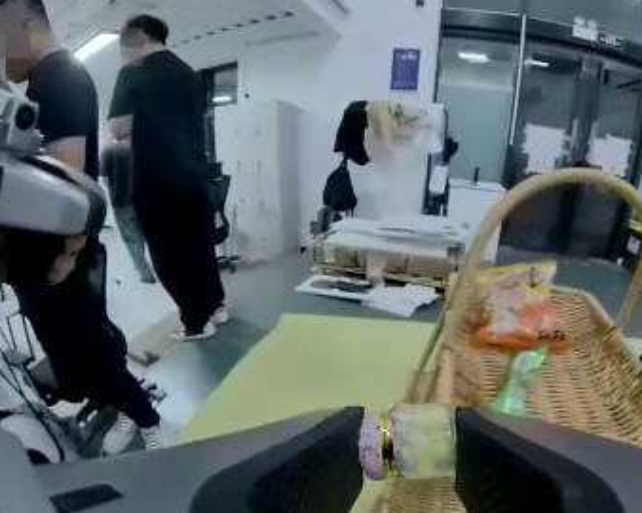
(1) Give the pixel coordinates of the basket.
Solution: (591, 384)
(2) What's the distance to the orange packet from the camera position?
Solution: approximately 20 centimetres
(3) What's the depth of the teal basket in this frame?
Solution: not in view
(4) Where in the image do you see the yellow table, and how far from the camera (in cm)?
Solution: (287, 369), 49 centimetres
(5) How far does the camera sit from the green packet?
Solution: approximately 15 centimetres
